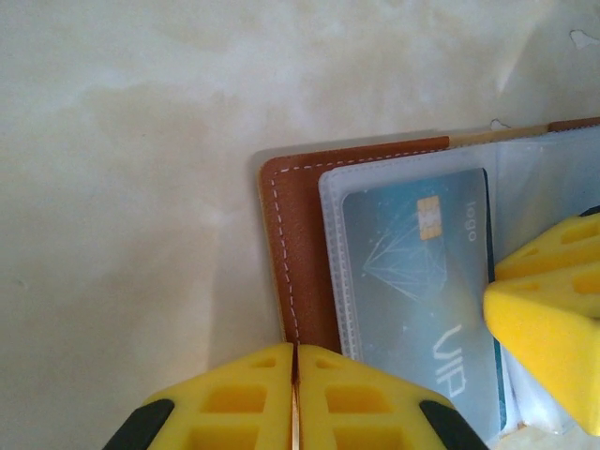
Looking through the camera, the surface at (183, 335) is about 8.6 centimetres away.
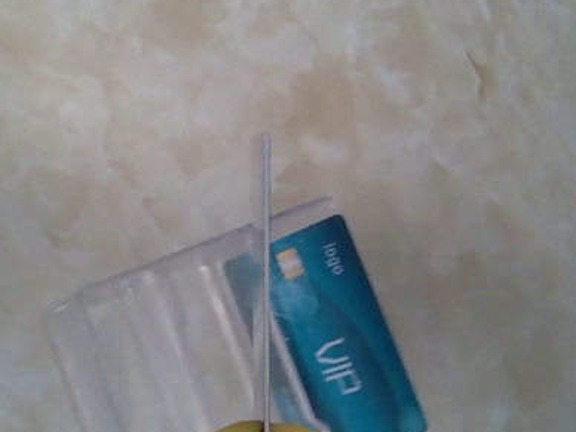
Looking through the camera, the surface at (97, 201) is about 26.1 centimetres away.
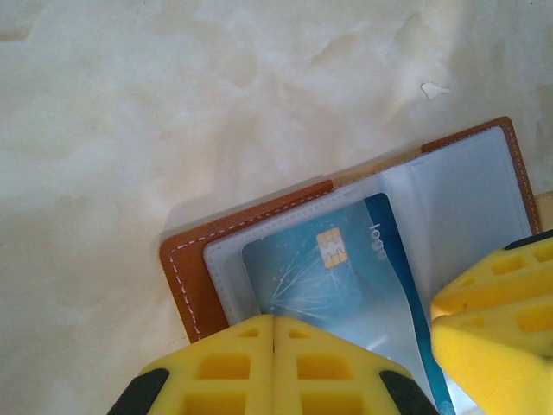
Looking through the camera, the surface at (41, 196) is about 8.0 centimetres away.
